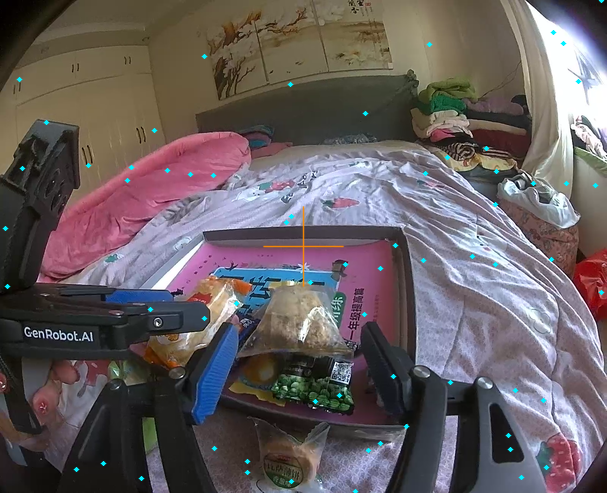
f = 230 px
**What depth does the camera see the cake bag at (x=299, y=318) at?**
152 millimetres.

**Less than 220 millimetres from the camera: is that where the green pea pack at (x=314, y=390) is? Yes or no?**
Yes.

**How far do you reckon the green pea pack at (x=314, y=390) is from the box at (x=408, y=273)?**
133 millimetres.

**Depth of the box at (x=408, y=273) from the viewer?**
197 millimetres.

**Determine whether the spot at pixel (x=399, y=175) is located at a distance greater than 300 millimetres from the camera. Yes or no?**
Yes.

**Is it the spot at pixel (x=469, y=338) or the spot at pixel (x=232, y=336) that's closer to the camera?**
The spot at pixel (x=232, y=336).

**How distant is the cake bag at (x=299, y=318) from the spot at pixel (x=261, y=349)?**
33 millimetres.

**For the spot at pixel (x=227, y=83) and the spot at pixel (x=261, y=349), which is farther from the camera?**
The spot at pixel (x=227, y=83).

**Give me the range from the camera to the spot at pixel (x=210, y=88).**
1855 millimetres.

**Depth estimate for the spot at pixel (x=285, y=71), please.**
1644 millimetres.

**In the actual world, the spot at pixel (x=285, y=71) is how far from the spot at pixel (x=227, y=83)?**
648 millimetres.

